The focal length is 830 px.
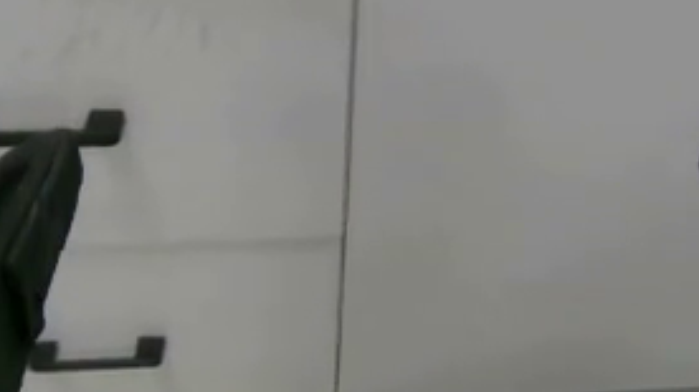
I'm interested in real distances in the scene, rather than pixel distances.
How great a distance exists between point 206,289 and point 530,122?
0.824 ft

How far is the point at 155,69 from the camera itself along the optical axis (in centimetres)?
46.7

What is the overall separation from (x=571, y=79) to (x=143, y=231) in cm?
28.8

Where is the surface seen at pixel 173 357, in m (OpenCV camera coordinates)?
(-0.136, 0.125, 0.637)

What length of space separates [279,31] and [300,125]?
65 millimetres

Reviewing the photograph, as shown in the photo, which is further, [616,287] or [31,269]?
[616,287]

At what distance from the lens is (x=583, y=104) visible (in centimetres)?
50.9

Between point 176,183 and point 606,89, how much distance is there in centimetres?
27.1

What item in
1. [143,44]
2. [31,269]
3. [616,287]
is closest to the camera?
[31,269]

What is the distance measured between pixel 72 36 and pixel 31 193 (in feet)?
1.201

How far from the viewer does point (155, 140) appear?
0.499 metres

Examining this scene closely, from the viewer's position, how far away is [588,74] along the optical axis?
1.625 feet

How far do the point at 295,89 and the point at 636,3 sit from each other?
199 millimetres

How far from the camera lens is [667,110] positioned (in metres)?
0.519

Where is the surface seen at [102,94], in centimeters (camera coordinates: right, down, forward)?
(-14.3, -5.8, 47.7)

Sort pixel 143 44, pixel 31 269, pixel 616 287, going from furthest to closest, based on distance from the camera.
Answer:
pixel 616 287 > pixel 143 44 > pixel 31 269

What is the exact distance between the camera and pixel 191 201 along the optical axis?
0.532 m

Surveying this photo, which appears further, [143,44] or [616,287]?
[616,287]

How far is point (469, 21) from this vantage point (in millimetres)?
464

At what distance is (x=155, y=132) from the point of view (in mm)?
496

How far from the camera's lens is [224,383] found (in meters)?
0.661

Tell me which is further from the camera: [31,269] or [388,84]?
[388,84]

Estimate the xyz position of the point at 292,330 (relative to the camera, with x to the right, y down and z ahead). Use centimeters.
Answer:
(-4.4, 10.1, 62.4)
